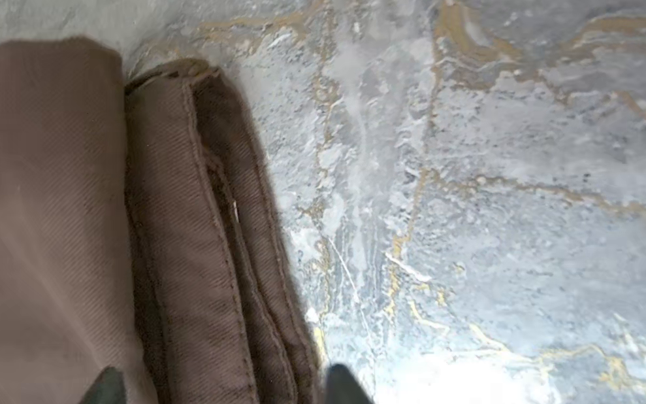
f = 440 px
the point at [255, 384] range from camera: 17.9 cm
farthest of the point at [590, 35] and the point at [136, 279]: the point at [136, 279]
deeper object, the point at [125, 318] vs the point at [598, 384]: the point at [598, 384]
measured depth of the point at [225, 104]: 18.3 cm
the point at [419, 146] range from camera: 17.2 cm
